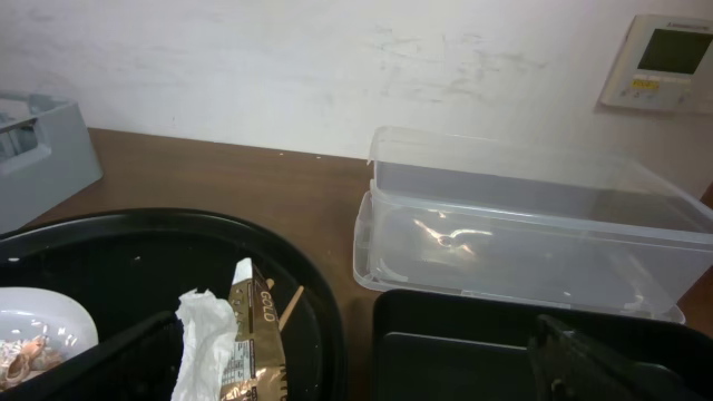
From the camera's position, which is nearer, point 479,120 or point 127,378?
point 127,378

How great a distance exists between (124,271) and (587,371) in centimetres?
37.6

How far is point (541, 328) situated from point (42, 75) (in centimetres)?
80.9

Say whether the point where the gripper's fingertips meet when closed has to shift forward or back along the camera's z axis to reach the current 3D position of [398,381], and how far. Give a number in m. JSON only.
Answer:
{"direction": "forward", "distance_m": 0.173}

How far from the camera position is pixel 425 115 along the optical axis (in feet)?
1.915

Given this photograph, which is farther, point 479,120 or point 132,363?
point 479,120

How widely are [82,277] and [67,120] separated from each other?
0.712 ft

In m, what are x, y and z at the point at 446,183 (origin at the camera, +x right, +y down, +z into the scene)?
(0.129, -0.022, 0.501)

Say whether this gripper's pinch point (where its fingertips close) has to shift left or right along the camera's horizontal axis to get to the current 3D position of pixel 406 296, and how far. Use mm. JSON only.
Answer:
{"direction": "right", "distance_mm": 42}

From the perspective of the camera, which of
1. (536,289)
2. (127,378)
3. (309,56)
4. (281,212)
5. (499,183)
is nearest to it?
(127,378)

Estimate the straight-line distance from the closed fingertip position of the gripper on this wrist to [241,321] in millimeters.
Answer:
189

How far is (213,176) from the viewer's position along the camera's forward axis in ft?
1.729

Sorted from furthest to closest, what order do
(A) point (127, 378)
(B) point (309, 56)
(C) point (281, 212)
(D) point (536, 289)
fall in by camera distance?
(B) point (309, 56) → (C) point (281, 212) → (D) point (536, 289) → (A) point (127, 378)

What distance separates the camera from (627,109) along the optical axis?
0.549 m

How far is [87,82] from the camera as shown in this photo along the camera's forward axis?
1.989 ft

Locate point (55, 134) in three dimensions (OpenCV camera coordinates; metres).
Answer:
(-0.346, -0.075, 0.415)

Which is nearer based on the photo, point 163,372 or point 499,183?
point 163,372

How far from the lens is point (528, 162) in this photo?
1.553ft

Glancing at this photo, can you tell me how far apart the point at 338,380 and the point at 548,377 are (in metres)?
0.192

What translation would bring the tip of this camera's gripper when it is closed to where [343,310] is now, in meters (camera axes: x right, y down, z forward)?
(-0.008, 0.066, 0.232)

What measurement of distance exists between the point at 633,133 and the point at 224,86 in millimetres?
659

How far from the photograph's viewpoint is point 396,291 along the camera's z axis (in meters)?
0.288

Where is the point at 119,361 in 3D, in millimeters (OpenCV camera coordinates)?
(-46, 32, 71)

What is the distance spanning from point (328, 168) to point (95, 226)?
0.321m

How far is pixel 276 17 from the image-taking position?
53.2cm

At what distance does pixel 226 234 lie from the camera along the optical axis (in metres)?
0.390

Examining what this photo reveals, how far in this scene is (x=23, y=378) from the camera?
0.233 m
